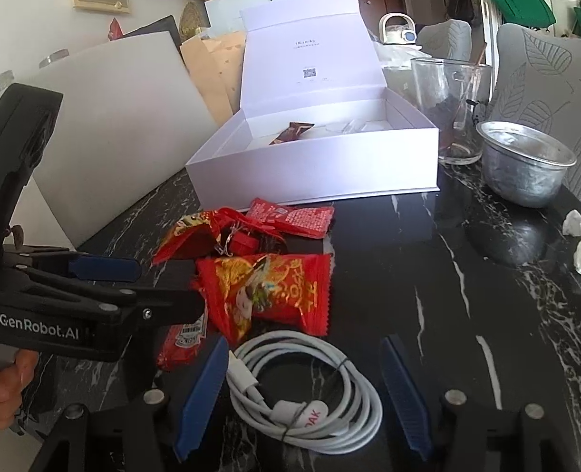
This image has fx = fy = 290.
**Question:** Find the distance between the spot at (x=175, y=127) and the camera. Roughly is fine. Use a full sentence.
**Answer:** Looking through the camera, the spot at (x=175, y=127) is about 42 cm away.

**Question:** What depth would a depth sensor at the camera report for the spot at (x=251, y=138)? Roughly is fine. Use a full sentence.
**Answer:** Looking through the camera, the spot at (x=251, y=138) is about 44 cm away.

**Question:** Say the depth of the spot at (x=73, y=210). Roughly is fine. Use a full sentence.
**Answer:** The scene depth at the spot at (x=73, y=210) is 31 cm.

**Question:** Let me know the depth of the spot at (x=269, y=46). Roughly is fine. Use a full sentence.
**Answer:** The spot at (x=269, y=46) is at a depth of 45 cm.

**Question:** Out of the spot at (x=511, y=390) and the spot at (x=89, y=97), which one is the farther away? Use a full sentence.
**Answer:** Of the spot at (x=511, y=390) and the spot at (x=89, y=97), the one with the larger depth is the spot at (x=89, y=97).

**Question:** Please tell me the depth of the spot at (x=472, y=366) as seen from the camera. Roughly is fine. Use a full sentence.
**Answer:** The spot at (x=472, y=366) lies at roughly 11 cm from the camera.

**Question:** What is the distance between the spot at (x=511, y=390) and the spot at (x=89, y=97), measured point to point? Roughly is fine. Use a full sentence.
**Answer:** The Euclidean distance from the spot at (x=511, y=390) to the spot at (x=89, y=97) measures 50 cm.

